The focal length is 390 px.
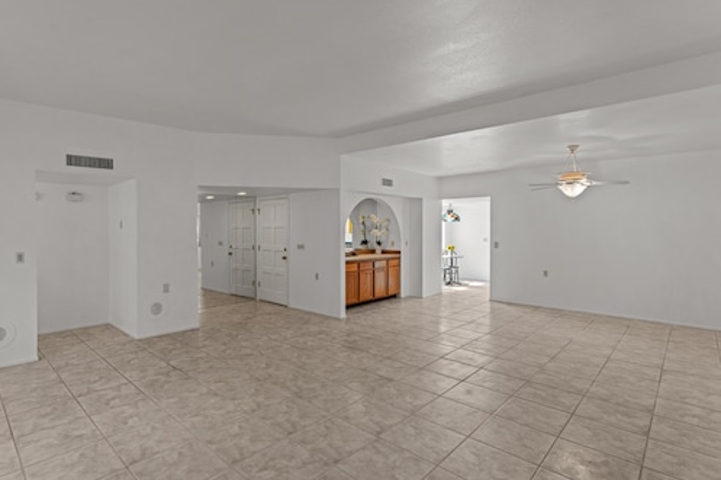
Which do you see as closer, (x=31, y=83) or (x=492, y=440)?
(x=492, y=440)

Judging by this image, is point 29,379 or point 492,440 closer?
point 492,440

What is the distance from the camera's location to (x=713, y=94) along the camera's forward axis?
369cm

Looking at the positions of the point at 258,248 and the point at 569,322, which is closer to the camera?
the point at 569,322

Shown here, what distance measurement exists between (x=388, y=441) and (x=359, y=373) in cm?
130

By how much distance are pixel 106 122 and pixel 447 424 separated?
16.8ft

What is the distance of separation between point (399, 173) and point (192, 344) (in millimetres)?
4939

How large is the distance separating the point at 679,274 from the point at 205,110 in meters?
7.35

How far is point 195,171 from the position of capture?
18.2 ft

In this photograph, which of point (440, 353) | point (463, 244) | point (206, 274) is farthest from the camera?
point (463, 244)

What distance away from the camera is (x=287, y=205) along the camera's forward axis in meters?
7.32

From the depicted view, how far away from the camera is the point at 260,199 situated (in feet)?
26.1

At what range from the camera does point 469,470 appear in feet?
8.21

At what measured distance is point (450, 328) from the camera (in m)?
6.04

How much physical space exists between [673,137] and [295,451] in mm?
5838

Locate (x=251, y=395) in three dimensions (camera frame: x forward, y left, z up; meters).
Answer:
(3.46, 1.00, -1.40)

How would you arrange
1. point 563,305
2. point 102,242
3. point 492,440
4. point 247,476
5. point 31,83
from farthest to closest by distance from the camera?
point 563,305, point 102,242, point 31,83, point 492,440, point 247,476

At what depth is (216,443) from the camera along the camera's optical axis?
8.76 ft

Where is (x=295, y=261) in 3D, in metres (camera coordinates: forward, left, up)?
(7.20, 1.25, -0.41)

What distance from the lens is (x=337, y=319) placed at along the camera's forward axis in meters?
6.47

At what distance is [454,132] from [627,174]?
3.89 metres

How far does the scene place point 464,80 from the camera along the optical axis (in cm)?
377

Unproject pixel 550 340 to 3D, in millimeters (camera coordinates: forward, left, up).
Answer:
(5499, -2522, -1344)
